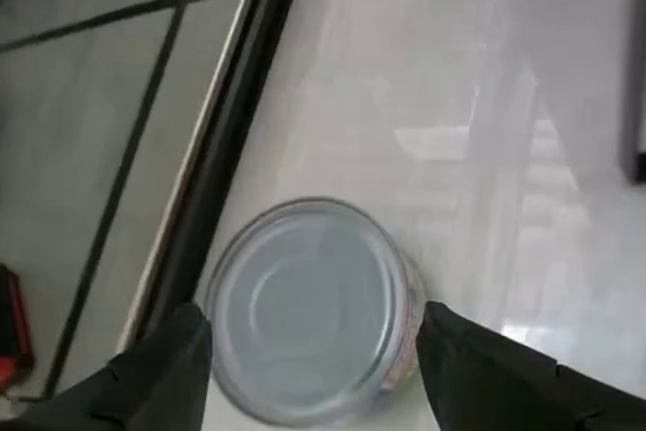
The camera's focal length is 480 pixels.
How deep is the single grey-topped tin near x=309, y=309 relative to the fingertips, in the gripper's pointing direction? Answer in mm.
58

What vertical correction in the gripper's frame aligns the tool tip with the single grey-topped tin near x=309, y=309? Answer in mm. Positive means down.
24

